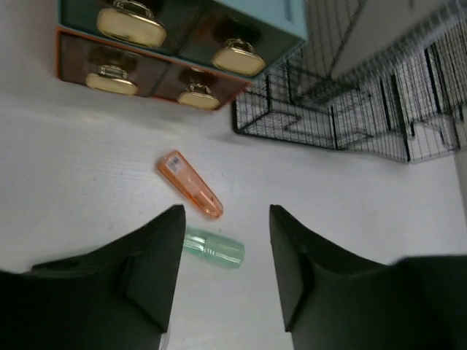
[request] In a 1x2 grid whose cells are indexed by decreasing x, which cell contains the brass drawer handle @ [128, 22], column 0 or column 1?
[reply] Column 1.
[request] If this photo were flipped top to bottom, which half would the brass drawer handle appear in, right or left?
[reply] Left.
